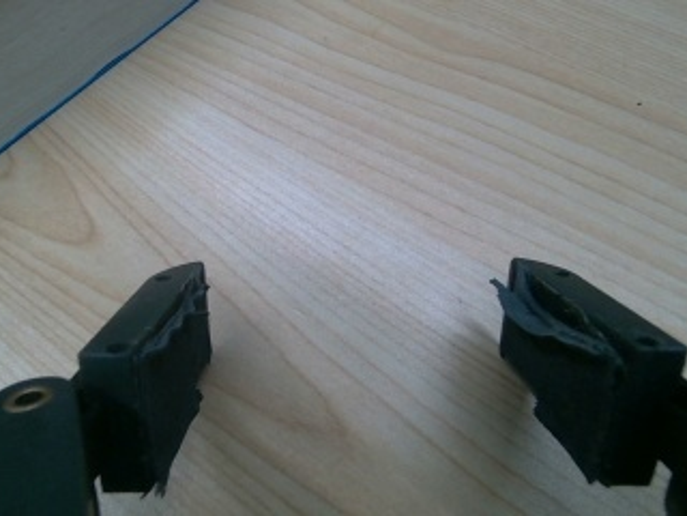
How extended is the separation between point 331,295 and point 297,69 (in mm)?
83

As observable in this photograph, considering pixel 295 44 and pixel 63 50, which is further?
pixel 295 44

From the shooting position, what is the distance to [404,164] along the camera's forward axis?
135 millimetres

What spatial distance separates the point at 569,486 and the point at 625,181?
8.6 centimetres

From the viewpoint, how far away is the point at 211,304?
11.0 centimetres

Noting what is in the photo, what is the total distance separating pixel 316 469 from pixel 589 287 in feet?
0.200

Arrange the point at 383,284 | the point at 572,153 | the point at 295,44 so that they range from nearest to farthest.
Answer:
the point at 383,284 → the point at 572,153 → the point at 295,44

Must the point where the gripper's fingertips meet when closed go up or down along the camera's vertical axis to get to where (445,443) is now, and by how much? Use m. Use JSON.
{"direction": "down", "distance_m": 0.032}

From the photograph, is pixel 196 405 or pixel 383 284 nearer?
pixel 196 405

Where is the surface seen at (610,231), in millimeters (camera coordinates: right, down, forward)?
(70, -7, 126)

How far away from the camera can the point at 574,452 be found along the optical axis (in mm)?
73

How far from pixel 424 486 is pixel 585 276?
65mm

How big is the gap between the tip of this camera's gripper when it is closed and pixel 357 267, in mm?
6

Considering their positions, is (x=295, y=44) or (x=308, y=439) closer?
(x=308, y=439)

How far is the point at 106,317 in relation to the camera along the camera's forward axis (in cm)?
10.7

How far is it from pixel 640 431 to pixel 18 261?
0.439 feet

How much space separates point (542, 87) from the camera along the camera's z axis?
0.154 meters

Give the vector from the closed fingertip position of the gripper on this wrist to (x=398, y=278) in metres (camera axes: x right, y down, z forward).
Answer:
(0.011, -0.002, 0.003)

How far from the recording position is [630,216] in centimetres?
12.9

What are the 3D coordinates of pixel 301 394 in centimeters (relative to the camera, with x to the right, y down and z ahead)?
(-0.9, 2.9, 10.0)

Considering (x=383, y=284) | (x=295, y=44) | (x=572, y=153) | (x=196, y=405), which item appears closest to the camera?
(x=196, y=405)

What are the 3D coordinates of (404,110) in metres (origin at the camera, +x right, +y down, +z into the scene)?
(0.019, -0.046, 0.146)

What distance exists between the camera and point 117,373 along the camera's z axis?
0.059 meters

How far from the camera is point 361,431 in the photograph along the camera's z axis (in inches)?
3.83

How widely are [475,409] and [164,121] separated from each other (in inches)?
4.64

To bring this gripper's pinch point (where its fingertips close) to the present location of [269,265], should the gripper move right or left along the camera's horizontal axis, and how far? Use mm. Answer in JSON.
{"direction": "left", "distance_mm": 21}

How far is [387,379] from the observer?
10.3 cm
